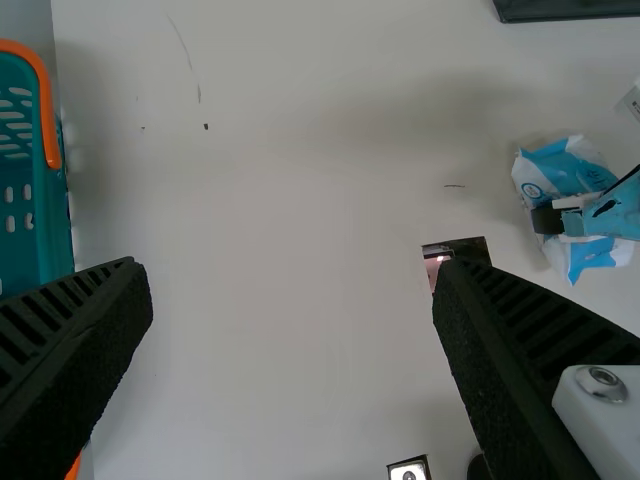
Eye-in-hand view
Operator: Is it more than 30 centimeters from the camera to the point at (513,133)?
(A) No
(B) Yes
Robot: (B) Yes
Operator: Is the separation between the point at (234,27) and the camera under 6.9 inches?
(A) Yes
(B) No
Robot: (B) No
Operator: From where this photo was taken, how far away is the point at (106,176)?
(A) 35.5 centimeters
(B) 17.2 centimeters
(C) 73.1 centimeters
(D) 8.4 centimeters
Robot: (A) 35.5 centimeters
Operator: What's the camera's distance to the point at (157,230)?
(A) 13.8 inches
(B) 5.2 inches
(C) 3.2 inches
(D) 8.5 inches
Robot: (A) 13.8 inches
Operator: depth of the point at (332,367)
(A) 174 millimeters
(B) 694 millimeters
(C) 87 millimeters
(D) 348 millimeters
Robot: (D) 348 millimeters
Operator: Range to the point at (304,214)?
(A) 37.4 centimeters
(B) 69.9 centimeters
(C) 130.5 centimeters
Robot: (A) 37.4 centimeters
